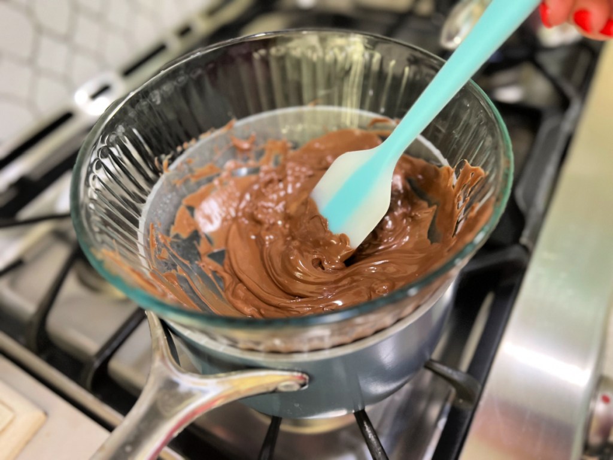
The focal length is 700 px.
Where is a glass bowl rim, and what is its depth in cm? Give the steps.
Pixel: (306, 318)
Endpoints: (73, 224), (508, 190)
Span in the image = sqrt((508 - 73)^2 + (224 - 190)^2) = 436 px
Physical span ≈ 19.4 cm
Distance from the camera = focal length * physical span / span in the image = 700 * 19.4 / 436 = 31.1 cm
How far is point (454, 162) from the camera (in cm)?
39.7
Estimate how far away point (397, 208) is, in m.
0.427
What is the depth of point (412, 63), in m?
0.418
